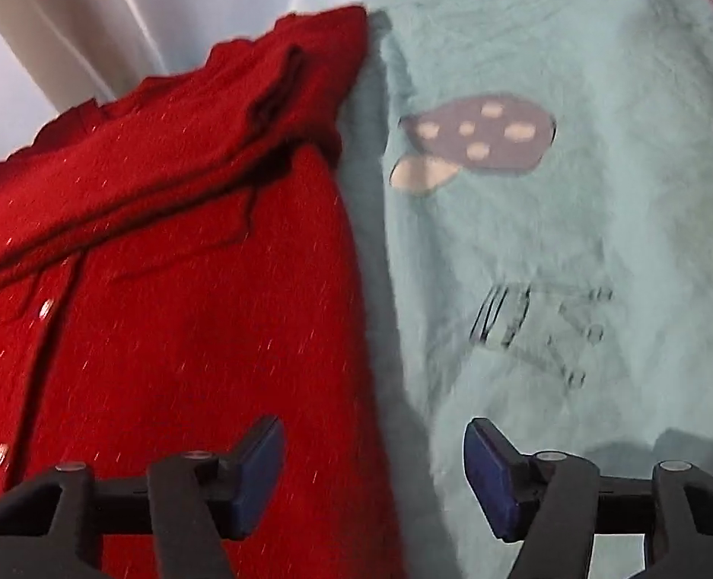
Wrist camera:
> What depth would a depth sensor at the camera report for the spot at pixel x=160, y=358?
295 mm
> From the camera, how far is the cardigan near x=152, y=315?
320 mm
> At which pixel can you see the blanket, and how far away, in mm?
x=670, y=239, 227 mm
